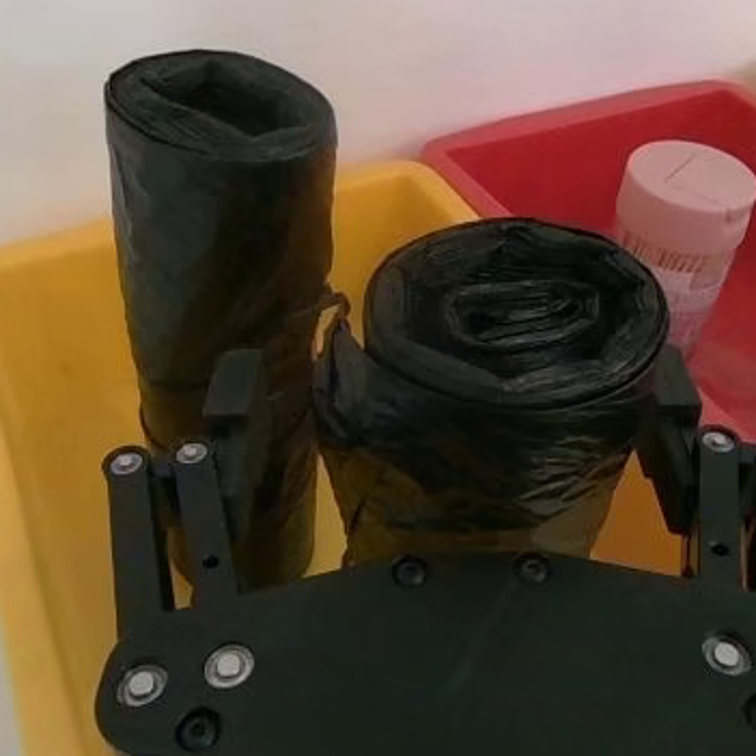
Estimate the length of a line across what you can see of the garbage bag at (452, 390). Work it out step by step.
Physical span ~ 5.6 cm
Edge pixels: (315, 395), (651, 383)
Apparent span = sqrt((651 - 315)**2 + (395 - 383)**2) = 336 px
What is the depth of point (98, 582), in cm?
25.3
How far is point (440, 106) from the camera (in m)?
0.359
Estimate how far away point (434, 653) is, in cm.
10.2
